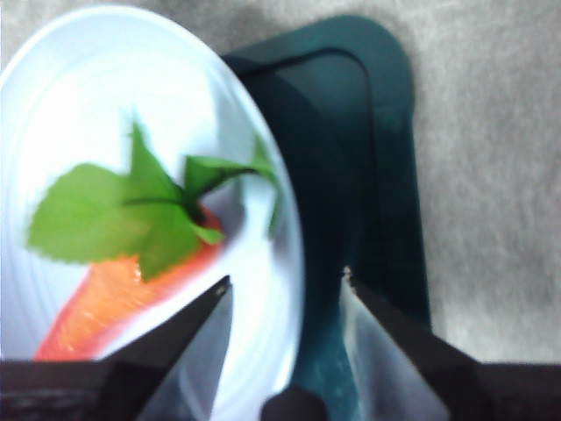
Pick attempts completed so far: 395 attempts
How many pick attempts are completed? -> 395 attempts
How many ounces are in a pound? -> There are 16 ounces in a pound.
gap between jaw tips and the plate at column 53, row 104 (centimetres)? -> 15.3 centimetres
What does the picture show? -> A gripper is over a white plate holding an orange carrot-like item with green leaves, beside a dark green flat object on a grey surface.
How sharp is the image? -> Soft and somewhat blurry
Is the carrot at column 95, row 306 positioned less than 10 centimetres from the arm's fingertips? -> Yes
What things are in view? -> White plate, leafy carrot-like item, dark green flat object, gripper fingers, grey surface
